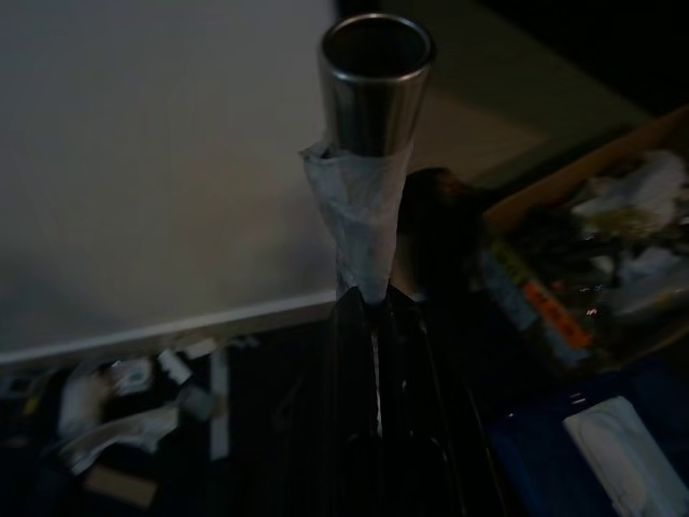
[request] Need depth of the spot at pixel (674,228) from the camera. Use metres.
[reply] 0.734 metres
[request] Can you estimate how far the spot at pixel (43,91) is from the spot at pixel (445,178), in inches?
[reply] 25.4 inches
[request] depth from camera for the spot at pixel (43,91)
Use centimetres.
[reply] 32.1 centimetres
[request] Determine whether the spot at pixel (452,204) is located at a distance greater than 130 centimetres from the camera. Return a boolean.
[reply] false
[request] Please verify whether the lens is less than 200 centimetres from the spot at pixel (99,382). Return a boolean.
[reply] true
